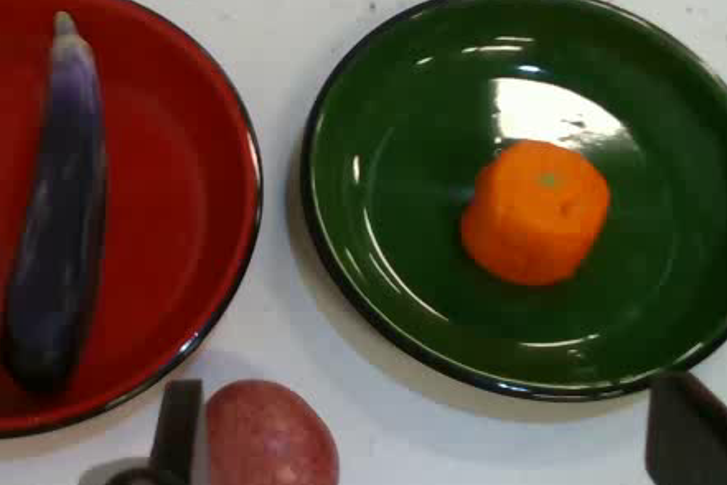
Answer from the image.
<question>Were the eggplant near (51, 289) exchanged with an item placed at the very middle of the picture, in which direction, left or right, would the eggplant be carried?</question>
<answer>right</answer>
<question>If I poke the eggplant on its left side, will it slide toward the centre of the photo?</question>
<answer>yes</answer>
